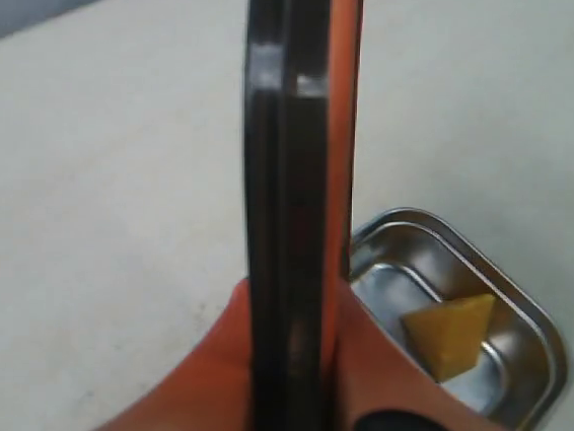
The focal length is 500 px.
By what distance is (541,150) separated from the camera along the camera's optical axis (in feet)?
1.610

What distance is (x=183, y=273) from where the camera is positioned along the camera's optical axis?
0.379m

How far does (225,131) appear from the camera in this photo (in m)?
0.456

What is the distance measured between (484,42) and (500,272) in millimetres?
350

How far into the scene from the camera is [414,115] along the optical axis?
497 millimetres

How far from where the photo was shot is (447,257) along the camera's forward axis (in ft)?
1.184

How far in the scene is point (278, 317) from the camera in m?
0.075

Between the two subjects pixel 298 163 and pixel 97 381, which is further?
pixel 97 381

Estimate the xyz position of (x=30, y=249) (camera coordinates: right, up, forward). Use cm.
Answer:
(-18.8, -2.5, 37.4)

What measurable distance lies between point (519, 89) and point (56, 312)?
19.47 inches

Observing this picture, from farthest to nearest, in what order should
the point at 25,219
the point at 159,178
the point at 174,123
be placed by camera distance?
the point at 174,123 → the point at 159,178 → the point at 25,219

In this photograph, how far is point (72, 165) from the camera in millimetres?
415

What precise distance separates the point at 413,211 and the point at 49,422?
0.271m

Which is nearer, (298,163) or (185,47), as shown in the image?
(298,163)

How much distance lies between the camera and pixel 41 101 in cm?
44.6

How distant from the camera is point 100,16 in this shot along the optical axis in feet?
1.691

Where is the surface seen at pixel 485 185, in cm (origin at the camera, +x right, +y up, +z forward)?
(18.2, 2.8, 45.9)

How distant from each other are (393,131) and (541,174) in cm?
14.3

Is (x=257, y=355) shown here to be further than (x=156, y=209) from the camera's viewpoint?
No

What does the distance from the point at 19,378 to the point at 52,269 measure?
7.6cm

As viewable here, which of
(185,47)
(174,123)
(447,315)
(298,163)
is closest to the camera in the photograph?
(298,163)

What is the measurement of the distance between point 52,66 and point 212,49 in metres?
0.154

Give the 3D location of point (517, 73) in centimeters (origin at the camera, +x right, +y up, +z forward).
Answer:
(25.7, 15.9, 55.2)
